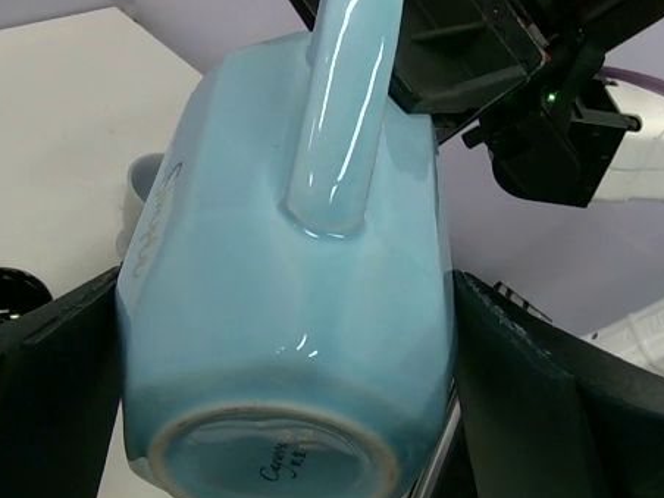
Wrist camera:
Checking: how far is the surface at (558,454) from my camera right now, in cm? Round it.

8 centimetres

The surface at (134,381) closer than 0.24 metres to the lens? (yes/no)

Yes

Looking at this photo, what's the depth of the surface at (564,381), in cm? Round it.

8 centimetres

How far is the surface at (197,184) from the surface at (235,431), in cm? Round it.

5 centimetres

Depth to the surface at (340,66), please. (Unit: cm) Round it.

11 centimetres

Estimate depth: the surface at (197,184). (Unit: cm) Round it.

12 centimetres

